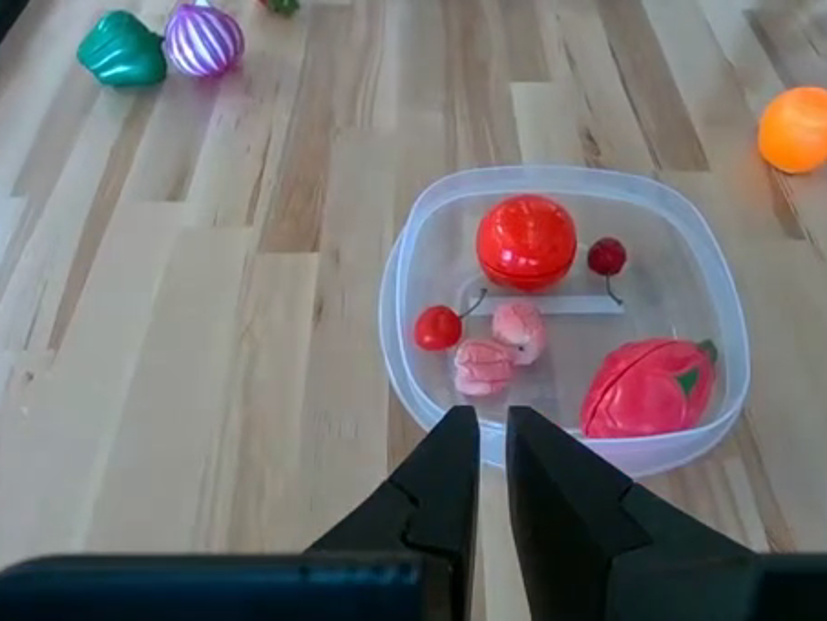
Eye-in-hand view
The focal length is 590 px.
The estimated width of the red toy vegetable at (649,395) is 5.4 cm.
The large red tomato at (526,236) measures 5.2 cm across.
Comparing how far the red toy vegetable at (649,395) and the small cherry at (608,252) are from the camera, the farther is the small cherry.
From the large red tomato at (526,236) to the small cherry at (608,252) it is 6.1 cm.
